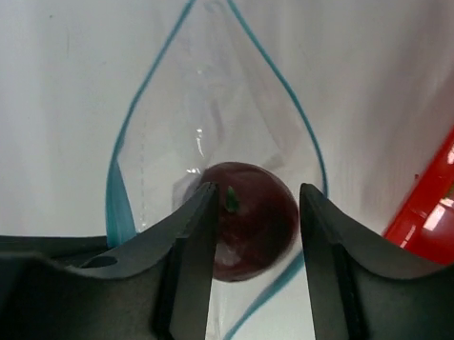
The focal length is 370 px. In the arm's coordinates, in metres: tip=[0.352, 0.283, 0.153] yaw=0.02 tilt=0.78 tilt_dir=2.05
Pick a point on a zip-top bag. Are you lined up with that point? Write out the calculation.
Zip-top bag: pixel (211, 83)
Where the gripper would land if lowered vertically: (270, 183)
Gap right in the image ≈ -0.104 m
Gap up in the image ≈ 0.039 m
Image right, in the arm's axes = (cos(yaw), sin(yaw)) = (cos(0.02), sin(0.02)) = (1.000, 0.020)
Image up, in the arm's axes = (-sin(yaw), cos(yaw)) = (-0.020, 1.000)
Move = gap right × image right + gap up × image up = -0.104 × (1.000, 0.020) + 0.039 × (-0.020, 1.000) = (-0.105, 0.037) m
Target = tip + move = (0.352, 0.283) + (-0.105, 0.037) = (0.247, 0.320) m
Distance to move = √((-0.105)² + 0.037²) = 0.111 m
Lined up (within 0.02 m)? 0.111 ≥ 0.02, so no
